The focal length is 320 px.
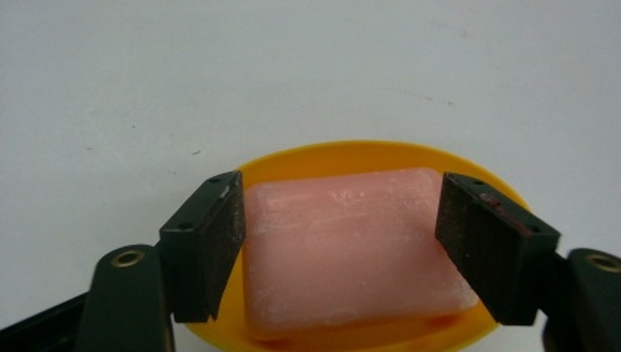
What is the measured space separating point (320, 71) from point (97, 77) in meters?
0.15

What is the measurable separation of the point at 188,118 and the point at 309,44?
0.10m

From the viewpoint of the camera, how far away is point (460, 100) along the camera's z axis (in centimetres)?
20.7

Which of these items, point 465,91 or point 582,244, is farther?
point 465,91

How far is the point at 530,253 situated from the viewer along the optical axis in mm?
65

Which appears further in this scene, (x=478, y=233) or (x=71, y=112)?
(x=71, y=112)

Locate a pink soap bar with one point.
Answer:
[344, 254]

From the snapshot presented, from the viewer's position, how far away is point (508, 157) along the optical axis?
0.620ft

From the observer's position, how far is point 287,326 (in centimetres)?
8.3

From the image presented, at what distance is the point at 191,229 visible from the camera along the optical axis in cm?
6.6

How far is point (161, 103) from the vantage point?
7.81 inches

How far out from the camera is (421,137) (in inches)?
7.62

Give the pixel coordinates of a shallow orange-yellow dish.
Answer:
[352, 153]

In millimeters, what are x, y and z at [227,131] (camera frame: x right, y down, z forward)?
(-50, -27, 191)

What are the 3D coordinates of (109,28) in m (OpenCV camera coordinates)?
(-0.145, -0.106, 0.227)

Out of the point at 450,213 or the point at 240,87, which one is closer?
the point at 450,213

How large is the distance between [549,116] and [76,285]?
0.938ft

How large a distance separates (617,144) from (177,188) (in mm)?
265

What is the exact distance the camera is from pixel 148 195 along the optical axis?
171 mm
